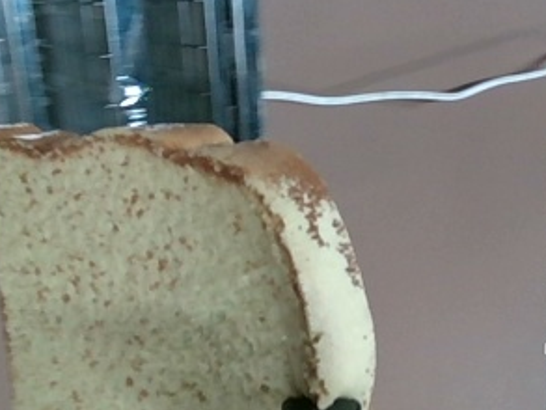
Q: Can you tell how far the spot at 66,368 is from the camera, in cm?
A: Maybe 20.2 cm.
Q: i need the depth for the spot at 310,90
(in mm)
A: 633 mm from the camera.
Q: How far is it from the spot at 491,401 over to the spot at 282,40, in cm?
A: Roughly 54.5 cm.
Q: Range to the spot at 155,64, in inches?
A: 16.7 in.
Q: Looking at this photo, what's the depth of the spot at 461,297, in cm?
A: It's about 80.8 cm away.
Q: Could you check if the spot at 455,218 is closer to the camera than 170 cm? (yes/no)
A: Yes
